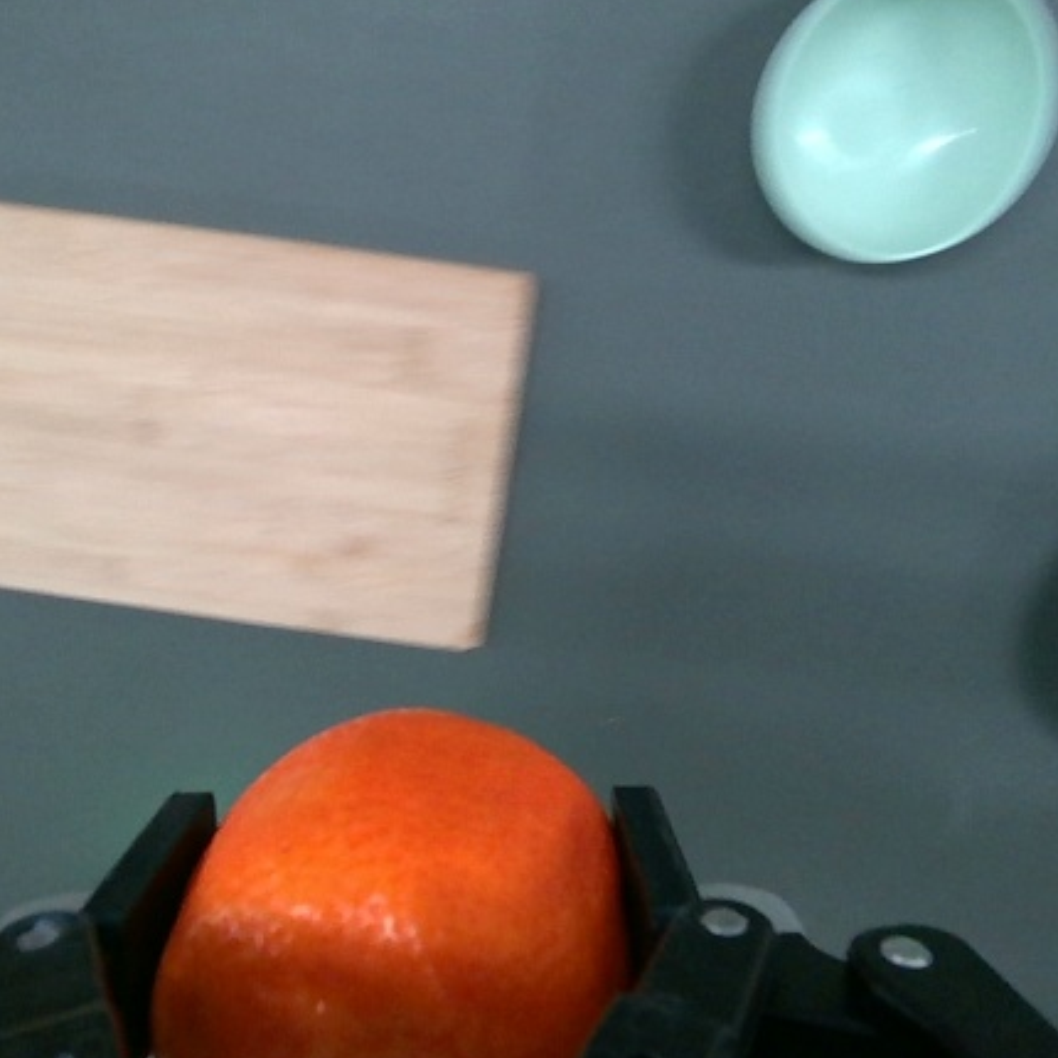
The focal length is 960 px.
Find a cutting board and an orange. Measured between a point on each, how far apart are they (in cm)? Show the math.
Cutting board: at (239, 426), depth ≈ 56.5 cm
Orange: at (399, 923), depth ≈ 11.2 cm
Difference across the image ≈ 16.3 cm
Depth difference = 56.5 - 11.2 = 45.3 cm
Straight-line distance = sqrt(difference across the image^2 + depth difference^2) = sqrt(16.3^2 + 45.3^2) = 48.1 cm
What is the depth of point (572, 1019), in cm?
11.4
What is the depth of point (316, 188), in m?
0.523
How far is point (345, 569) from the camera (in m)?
0.599
